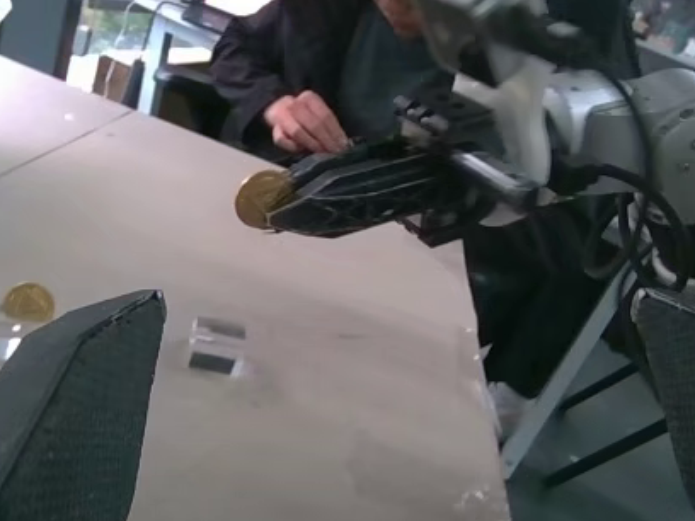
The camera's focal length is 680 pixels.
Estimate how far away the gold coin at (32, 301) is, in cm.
31.9
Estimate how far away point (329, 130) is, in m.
0.891
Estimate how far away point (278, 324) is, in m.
0.404
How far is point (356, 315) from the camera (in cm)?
45.6
